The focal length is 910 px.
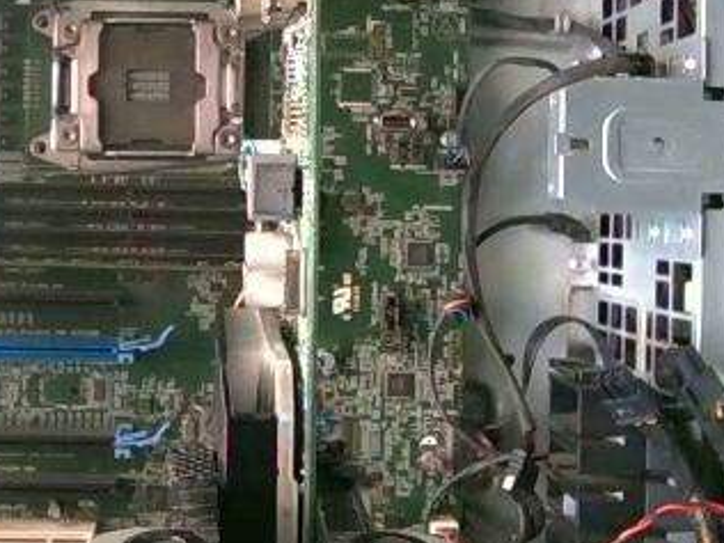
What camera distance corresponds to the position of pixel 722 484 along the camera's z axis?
1.148 feet

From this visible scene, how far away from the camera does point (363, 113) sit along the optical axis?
0.403 metres

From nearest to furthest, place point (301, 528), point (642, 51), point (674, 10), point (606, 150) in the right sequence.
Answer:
point (301, 528) → point (606, 150) → point (674, 10) → point (642, 51)

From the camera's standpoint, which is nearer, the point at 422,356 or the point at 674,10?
the point at 674,10

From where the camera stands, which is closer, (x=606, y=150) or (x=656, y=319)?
(x=606, y=150)

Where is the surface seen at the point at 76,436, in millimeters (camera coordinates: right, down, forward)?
(-125, 72, 387)

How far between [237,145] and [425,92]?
0.287 ft

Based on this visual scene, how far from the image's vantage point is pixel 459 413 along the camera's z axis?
1.380 feet

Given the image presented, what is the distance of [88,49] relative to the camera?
0.375 metres

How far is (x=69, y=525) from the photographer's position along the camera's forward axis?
0.384 metres

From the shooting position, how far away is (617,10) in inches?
16.22

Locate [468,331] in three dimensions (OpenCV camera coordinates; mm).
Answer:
(47, 26, 423)

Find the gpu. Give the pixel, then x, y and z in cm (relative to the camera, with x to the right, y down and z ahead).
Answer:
(388, 216), at (1.1, -2.5, 40.8)

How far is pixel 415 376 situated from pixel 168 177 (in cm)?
14.1

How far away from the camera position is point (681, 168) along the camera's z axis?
1.129 ft

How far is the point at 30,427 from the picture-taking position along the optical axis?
38.6 cm

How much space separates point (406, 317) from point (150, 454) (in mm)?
129

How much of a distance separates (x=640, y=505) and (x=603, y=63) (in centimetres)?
16.7
